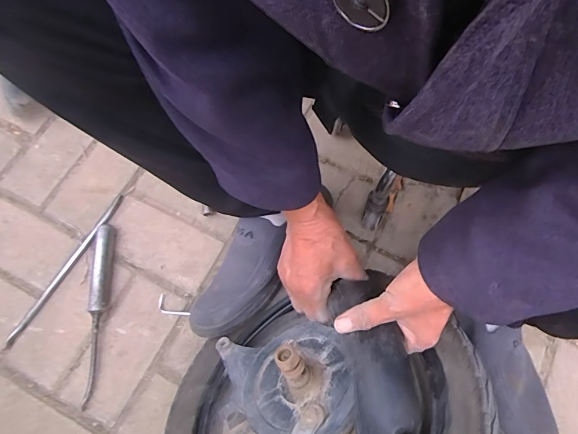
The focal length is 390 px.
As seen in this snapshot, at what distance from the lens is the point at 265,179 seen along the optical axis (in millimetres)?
349

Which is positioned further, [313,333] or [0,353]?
[0,353]

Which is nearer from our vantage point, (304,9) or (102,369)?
(304,9)

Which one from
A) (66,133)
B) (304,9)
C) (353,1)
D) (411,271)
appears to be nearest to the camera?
(353,1)

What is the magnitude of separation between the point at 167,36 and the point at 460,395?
382 millimetres

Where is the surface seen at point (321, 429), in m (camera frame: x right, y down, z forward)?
(0.031, 0.194, 0.359)

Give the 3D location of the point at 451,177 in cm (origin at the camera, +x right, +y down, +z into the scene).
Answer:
(19.0, -4.6, 44.3)

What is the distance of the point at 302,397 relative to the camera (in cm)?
39.2

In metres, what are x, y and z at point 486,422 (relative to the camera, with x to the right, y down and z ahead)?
(0.179, 0.185, 0.340)

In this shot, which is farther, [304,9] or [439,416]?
[439,416]

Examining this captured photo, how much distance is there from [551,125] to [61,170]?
742 mm

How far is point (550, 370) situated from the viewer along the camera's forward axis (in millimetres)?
542

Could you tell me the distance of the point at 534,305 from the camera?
281 mm

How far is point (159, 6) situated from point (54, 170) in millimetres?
570

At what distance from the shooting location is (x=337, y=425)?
35.8 centimetres

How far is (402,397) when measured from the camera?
312 mm

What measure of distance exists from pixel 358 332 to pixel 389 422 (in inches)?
3.17

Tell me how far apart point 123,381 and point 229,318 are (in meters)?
0.20

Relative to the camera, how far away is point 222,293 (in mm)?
512

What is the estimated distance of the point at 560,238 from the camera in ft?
0.82

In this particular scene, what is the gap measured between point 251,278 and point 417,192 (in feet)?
1.04

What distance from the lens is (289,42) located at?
0.29m

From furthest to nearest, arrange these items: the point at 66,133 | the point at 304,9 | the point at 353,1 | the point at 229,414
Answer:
the point at 66,133, the point at 229,414, the point at 304,9, the point at 353,1
